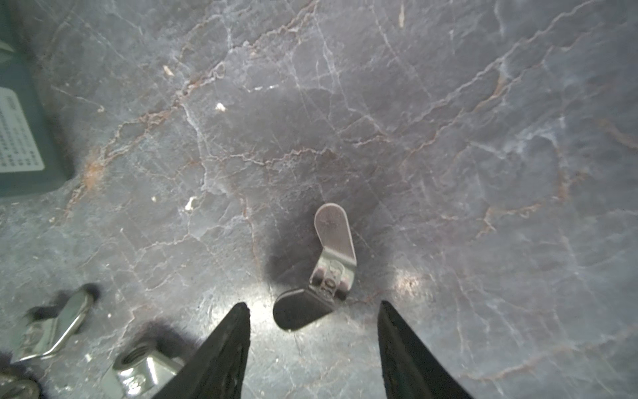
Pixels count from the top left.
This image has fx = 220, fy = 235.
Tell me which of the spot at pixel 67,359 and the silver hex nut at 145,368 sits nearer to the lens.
silver hex nut at 145,368

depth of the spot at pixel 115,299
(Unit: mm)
125

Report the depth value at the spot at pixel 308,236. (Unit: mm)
107

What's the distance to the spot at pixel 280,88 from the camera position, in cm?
10.0

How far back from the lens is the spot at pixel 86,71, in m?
0.110

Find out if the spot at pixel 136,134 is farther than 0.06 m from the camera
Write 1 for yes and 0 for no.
1

